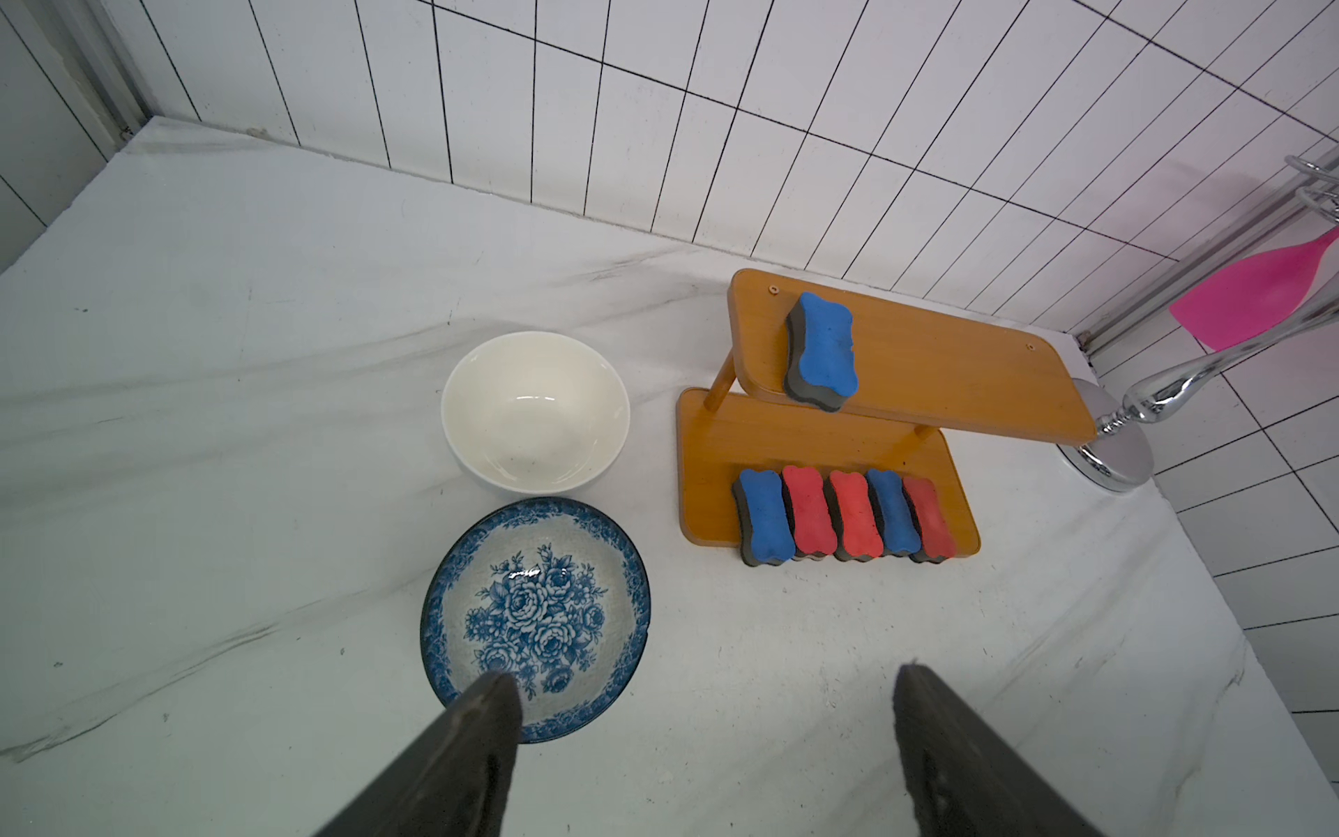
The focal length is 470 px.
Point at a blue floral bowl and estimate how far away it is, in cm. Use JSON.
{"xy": [537, 605], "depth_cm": 29.7}
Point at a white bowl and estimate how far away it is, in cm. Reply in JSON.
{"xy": [532, 393], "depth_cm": 35.7}
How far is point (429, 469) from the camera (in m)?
0.33
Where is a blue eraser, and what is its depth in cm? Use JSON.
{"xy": [899, 533], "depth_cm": 38.7}
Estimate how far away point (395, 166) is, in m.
0.47
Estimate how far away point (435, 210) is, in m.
0.44
